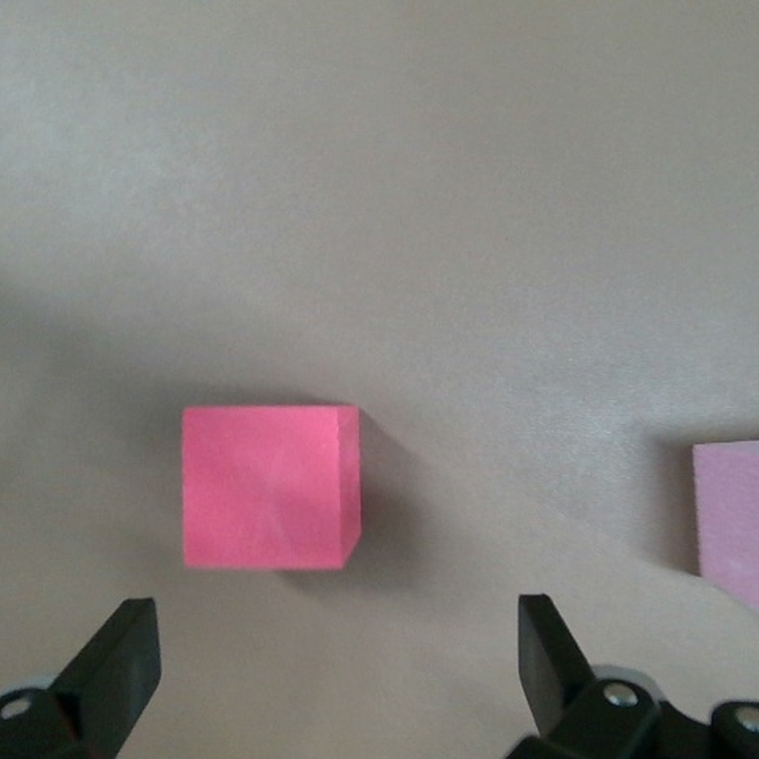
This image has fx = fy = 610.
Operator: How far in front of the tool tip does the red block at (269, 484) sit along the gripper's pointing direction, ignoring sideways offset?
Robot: approx. 0.064 metres
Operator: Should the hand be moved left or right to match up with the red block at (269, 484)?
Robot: left
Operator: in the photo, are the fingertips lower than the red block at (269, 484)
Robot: yes
